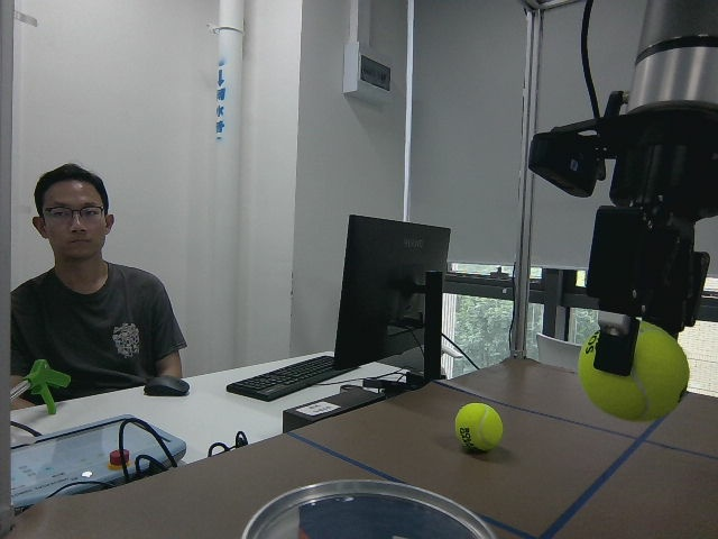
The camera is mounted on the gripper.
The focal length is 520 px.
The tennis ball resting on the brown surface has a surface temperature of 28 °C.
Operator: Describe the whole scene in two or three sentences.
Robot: A man in glasses and a dark T-shirt sits behind a white desk with a monitor, keyboard and mouse. In front of it is a brown work surface marked with blue lines, where a yellow-green tennis ball rests. On the right, a black robot gripper holds another tennis ball, with windows and grey blinds behind it.
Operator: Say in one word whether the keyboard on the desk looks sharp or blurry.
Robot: Sharp
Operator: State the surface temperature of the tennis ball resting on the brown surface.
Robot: Its surface temperature is 28 °C.
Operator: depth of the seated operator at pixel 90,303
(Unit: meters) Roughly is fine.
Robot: 1.5 m
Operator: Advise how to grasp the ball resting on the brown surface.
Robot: Grip gently around its middle so it doesn't roll.
